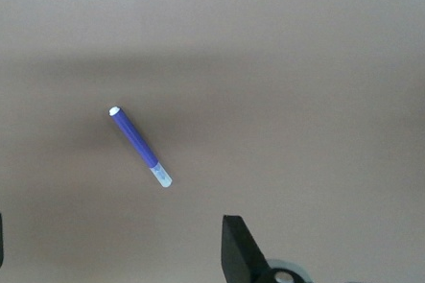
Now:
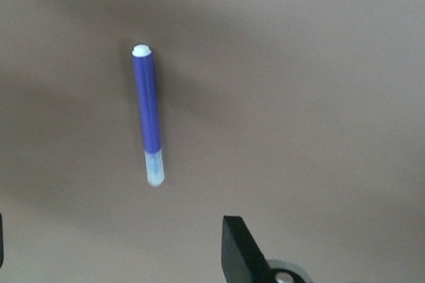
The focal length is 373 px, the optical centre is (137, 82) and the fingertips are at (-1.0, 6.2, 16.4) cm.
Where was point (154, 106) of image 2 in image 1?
[142, 141]
